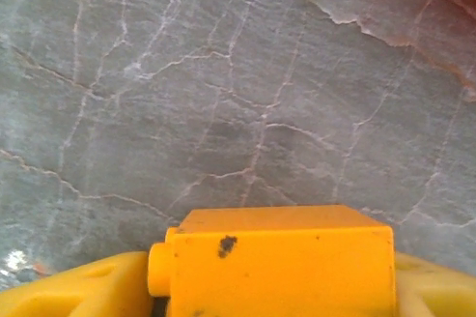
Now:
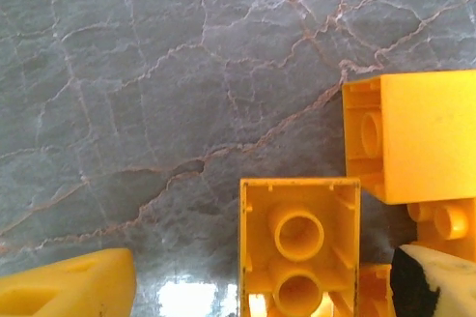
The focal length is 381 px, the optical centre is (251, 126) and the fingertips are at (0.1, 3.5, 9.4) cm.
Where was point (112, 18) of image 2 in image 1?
[330, 138]
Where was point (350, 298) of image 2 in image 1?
out of view
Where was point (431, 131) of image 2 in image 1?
out of view
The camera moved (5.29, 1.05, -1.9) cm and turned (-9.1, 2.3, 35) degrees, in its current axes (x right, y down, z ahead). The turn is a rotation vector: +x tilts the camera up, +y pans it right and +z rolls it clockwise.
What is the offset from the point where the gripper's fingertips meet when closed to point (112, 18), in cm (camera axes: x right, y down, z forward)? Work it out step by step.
Same point in image 1: (330, 138)
Lens distortion: small
Without the rotation = (330, 138) rotated by (9.1, -2.3, -35) degrees = (291, 37)
Disparity in x = 291 − 112 = 179 px
Pixels from centre = 291 − 251 = 40 px
Depth = (focal length × move right − pixels from centre × move ahead) ÷ disparity = (381 × 5.29 − 40 × (-1.9)) ÷ 179 = (2015.49 − (-76)) ÷ 179 = 2091.49 ÷ 179 = 11.7 cm
Right of the camera = (x − centre x) × depth ÷ focal length = (112 − 251) × 11.7 ÷ 381 = -4.3 cm
Down from the camera = (y − centre y) × depth ÷ focal length = (18 − 126) × 11.7 ÷ 381 = -3.3 cm
From the fingertips = (right, down, depth) − fingertips = (-4.3, -3.3, 11.7) − (0.1, 3.5, 9.4) = (-4.4, -6.8, 2.3) cm
Between the fingers? no
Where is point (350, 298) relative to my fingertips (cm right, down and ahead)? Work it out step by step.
Same point in image 1: out of view, so can't triangulate
Estimated depth ≈ 9.4 cm
Right of the camera = (x − centre x) × depth ÷ focal length = (350 − 251) × 9.4 ÷ 381 = 2.4 cm
Down from the camera = (y − centre y) × depth ÷ focal length = (298 − 126) × 9.4 ÷ 381 = 4.2 cm
From the fingertips = (right, down, depth) − fingertips = (2.4, 4.2, 9.4) − (0.1, 3.5, 9.4) = (2.3, 0.7, 0.0) cm
Between the fingers? maybe
